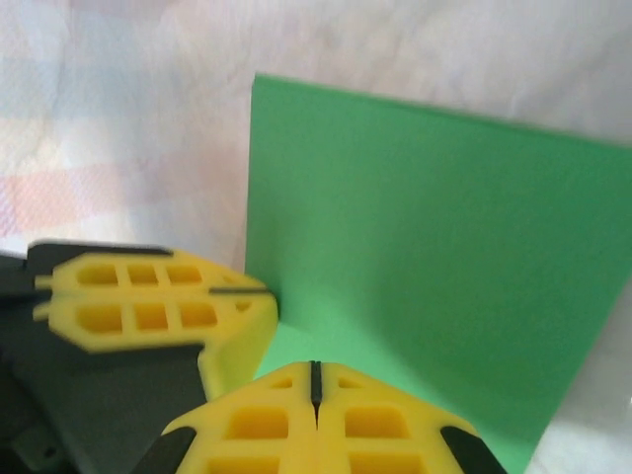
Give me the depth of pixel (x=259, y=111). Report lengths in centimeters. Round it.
about 11 centimeters
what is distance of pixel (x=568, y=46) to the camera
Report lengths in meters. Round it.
about 0.07 meters
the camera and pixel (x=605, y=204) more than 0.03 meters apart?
yes
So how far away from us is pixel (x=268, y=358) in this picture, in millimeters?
about 143 millimeters
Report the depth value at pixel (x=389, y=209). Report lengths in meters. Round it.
about 0.09 meters
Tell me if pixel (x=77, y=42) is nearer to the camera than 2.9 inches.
no
